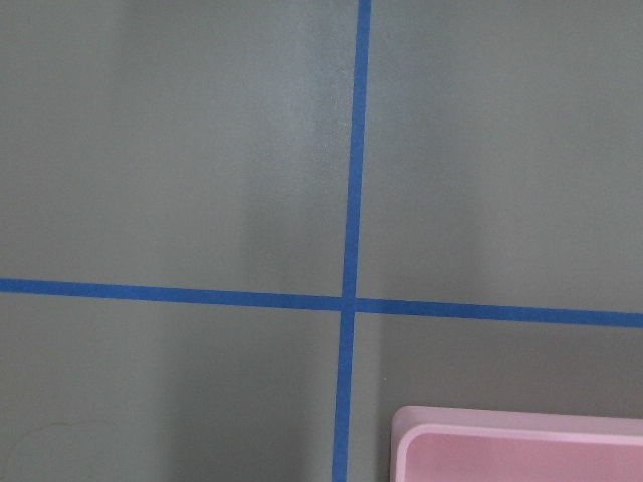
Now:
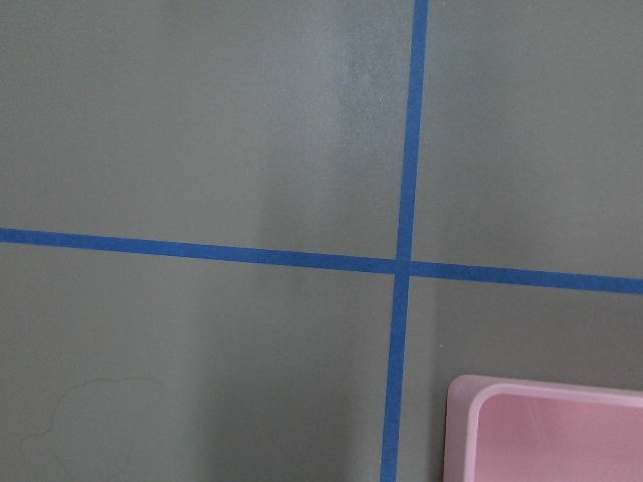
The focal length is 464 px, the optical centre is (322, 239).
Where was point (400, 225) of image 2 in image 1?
[345, 264]
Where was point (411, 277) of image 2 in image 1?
[356, 314]
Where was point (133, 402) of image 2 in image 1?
[87, 445]
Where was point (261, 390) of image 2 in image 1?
[214, 428]
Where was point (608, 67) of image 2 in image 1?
[533, 113]
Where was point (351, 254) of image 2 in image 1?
[299, 293]
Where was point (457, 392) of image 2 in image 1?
[396, 425]
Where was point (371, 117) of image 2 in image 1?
[316, 161]
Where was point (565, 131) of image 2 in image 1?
[495, 172]
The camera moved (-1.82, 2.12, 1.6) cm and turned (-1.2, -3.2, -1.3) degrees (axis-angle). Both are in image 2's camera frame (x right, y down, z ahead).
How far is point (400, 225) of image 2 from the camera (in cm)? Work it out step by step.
In image 1: (345, 264)
Lens distortion: small
Corrected for the turn = (345, 264) rotated by (1.2, 3.2, 1.3) degrees = (371, 255)
Parallax in y = 255 - 225 = 30 px
Pixels from centre = 255 - 239 = 16 px
Depth = (focal length * move down - pixels from centre * move ahead) / parallax = (464 * 2.12 - 16 * 1.6) / 30 = (983.68 - 25.6) / 30 = 958.08 / 30 = 31.9 cm
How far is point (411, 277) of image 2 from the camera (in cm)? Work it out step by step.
In image 1: (356, 314)
Lens distortion: small
Corrected for the turn = (356, 314) rotated by (1.2, 3.2, 1.3) degrees = (380, 305)
Parallax in x = 380 - 411 = -31 px
Pixels from centre = 380 - 322 = 58 px
Depth = (focal length * move right - pixels from centre * move ahead) / parallax = (464 * (-1.82) - 58 * 1.6) / (-31) = (-844.48 - 92.8) / (-31) = -937.28 / (-31) = 30.2 cm
